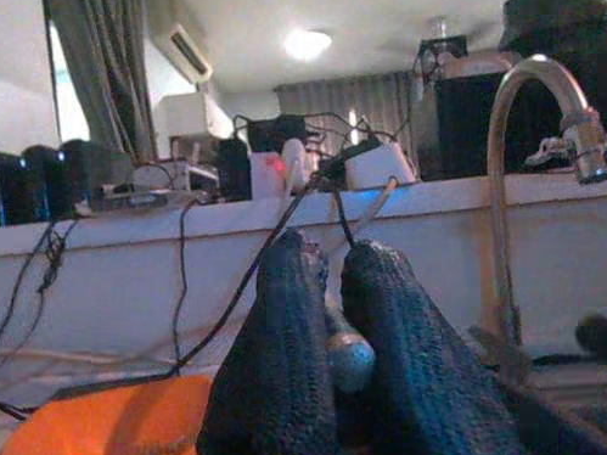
Between the surface at <150, 331> and the thin wooden-handled utensil located at <349, 357>, the one lying at greater depth is the surface at <150, 331>.
The depth of the surface at <276, 256> is 8.5 cm.
The estimated depth of the surface at <297, 252> from the camera is 8.5 cm.
